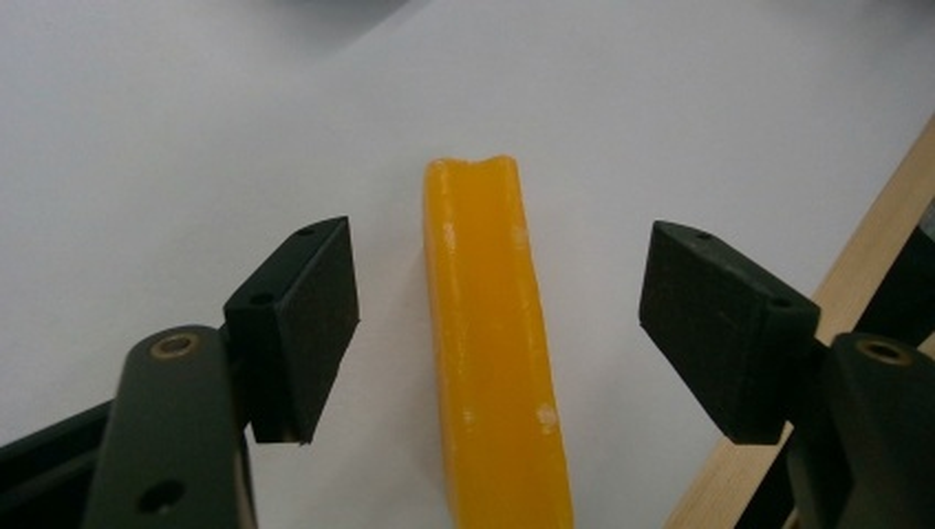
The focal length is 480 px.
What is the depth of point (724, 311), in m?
0.082
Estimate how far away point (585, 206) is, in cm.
22.3
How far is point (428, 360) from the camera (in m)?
0.192
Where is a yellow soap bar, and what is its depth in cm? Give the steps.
Position in the image: (501, 433)
Opposite edges: (437, 353), (546, 337)
Size in pixels = √((546 − 437)² + (353 − 337)²) = 110 px
True size ≈ 3.0 cm
Depth = focal length × true size / size in pixels = 480 × 3.0 / 110 = 13.1 cm
